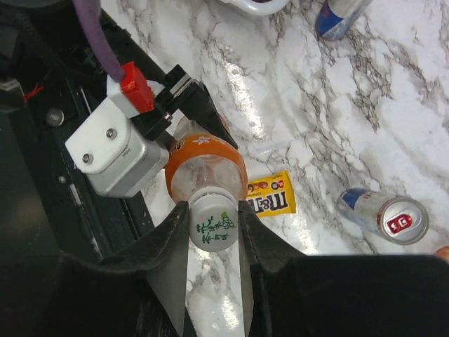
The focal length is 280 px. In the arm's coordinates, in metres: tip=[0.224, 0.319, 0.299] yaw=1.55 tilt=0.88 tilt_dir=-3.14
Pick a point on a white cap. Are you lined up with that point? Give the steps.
White cap: pixel (214, 208)
Where the gripper would land if lowered vertically: (215, 206)
Gap right in the picture ≈ 0.000 m
Gap up in the picture ≈ 0.000 m
Picture right, in the arm's axes = (cos(yaw), sin(yaw)) = (cos(1.55), sin(1.55)) = (0.021, 1.000)
Picture up, in the arm's axes = (-sin(yaw), cos(yaw)) = (-1.000, 0.021)
Move = gap right × picture right + gap up × picture up = 0.000 × (0.021, 1.000) + 0.000 × (-1.000, 0.021) = (0.000, 0.000) m
Target = tip + move = (0.224, 0.319) + (0.000, 0.000) = (0.224, 0.319) m
Length of the move = √(0.000² + 0.000²) = 0.000 m
Lined up (within 0.02 m)? 0.000 < 0.02, so yes
